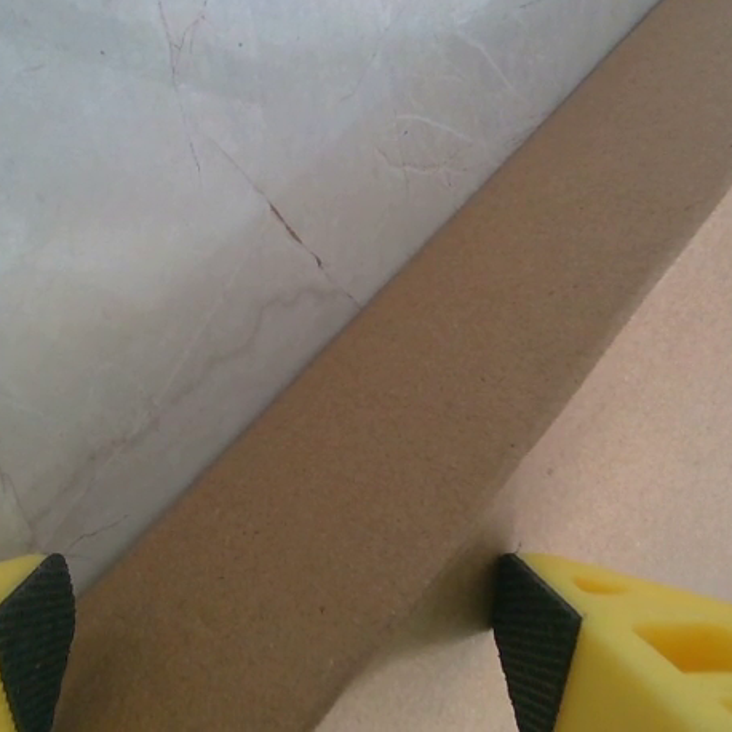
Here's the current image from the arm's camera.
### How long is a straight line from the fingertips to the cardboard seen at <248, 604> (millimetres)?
5 mm

